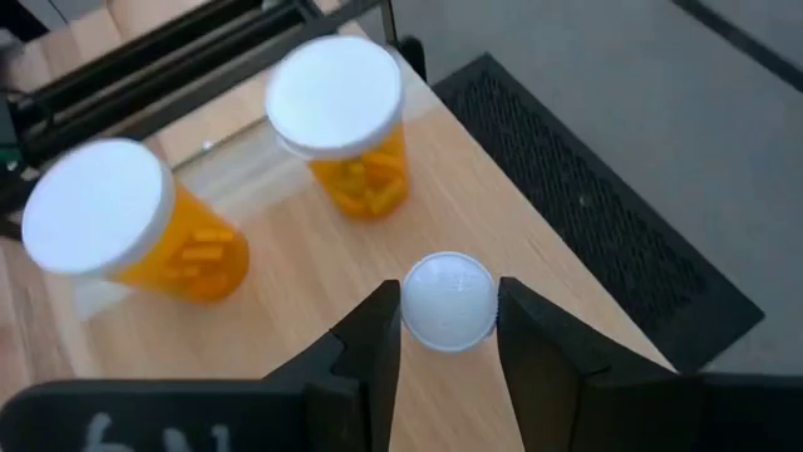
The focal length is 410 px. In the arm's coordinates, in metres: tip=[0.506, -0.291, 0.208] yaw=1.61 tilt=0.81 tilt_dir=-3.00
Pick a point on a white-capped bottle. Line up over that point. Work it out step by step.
White-capped bottle: pixel (447, 299)
Going straight down, the gripper lands at: (446, 297)
Offset right in the picture ≈ 0.001 m
Offset up in the picture ≈ -0.001 m
Picture right, in the arm's axes = (cos(yaw), sin(yaw)) = (cos(1.61), sin(1.61)) = (-0.039, 0.999)
Picture up, in the arm's axes = (-sin(yaw), cos(yaw)) = (-0.999, -0.039)
Move = offset right × picture right + offset up × picture up = 0.001 × (-0.039, 0.999) + (-0.001) × (-0.999, -0.039) = (0.001, 0.001) m
Goal = tip + move = (0.506, -0.291) + (0.001, 0.001) = (0.507, -0.290) m
Length of the move = √(0.001² + 0.001²) = 0.001 m
Already lined up (within 0.02 m)? 0.001 < 0.02, so yes
